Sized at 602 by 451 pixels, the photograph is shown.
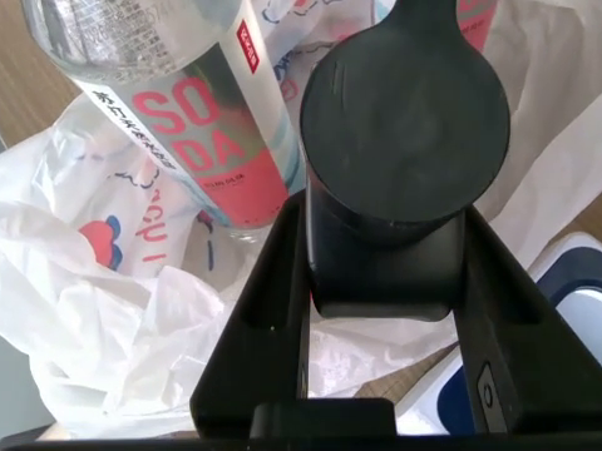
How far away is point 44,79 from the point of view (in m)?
0.328

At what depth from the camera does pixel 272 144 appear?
0.160m

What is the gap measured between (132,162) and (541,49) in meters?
0.257

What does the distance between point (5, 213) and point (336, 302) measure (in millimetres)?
140

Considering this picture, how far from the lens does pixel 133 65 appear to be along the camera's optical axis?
10.7 centimetres

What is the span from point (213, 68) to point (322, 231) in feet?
0.193

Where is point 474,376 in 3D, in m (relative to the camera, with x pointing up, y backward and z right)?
(-0.034, -0.087, 0.039)

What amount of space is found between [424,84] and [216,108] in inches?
3.15

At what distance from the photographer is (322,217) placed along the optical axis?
0.300ft

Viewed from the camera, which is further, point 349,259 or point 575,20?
point 575,20

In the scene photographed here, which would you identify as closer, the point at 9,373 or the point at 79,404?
the point at 79,404

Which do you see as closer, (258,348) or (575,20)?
(258,348)

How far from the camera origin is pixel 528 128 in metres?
0.239

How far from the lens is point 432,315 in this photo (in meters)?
0.098

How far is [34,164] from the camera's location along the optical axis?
19.5cm

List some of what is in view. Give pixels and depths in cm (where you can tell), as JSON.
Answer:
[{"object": "bag", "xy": [102, 313]}, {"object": "red-labelled bottle", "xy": [177, 113], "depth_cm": 12.3}]

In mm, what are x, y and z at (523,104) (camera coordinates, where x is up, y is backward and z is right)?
(75, -241, 139)

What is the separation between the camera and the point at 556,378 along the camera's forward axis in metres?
0.066
